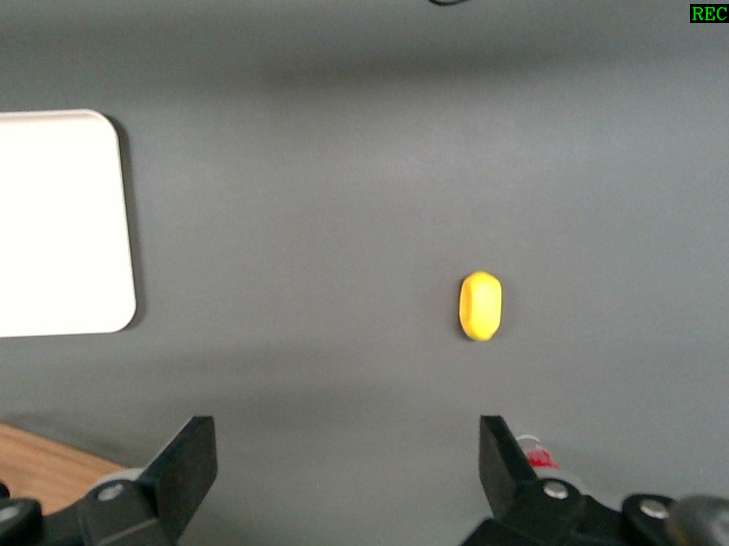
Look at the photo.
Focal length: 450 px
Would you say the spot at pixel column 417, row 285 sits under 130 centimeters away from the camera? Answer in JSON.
{"answer": true}
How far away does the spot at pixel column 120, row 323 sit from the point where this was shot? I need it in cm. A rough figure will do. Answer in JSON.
{"answer_cm": 55}
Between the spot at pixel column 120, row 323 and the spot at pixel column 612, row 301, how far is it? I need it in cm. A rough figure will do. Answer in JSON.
{"answer_cm": 62}
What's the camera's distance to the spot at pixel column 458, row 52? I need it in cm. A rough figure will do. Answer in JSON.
{"answer_cm": 52}
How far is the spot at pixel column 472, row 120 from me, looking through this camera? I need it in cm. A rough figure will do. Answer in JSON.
{"answer_cm": 54}
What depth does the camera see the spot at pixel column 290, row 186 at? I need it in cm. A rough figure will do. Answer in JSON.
{"answer_cm": 54}
